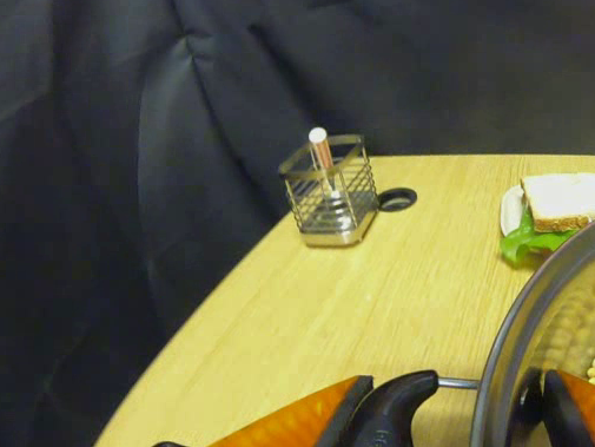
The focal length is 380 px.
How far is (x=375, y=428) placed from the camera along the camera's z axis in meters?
0.099

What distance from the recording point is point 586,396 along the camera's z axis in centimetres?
8.0

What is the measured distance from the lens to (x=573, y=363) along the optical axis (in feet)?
0.400

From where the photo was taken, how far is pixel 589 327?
0.125 meters

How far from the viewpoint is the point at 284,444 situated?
0.095 m
